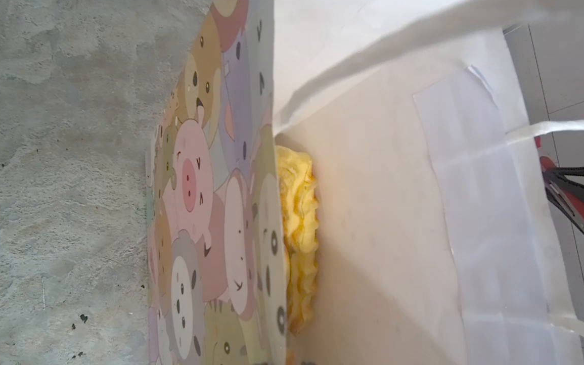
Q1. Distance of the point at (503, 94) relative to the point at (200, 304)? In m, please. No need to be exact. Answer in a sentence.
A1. The distance is about 0.19 metres.

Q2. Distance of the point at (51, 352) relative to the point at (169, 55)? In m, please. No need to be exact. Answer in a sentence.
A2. The distance is about 0.26 metres.

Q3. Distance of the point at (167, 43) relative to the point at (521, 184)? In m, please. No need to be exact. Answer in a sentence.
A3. The distance is about 0.33 metres.

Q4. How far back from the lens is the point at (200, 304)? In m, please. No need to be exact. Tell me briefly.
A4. Estimated at 0.16 metres.

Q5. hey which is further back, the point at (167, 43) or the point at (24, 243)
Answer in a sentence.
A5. The point at (167, 43) is more distant.

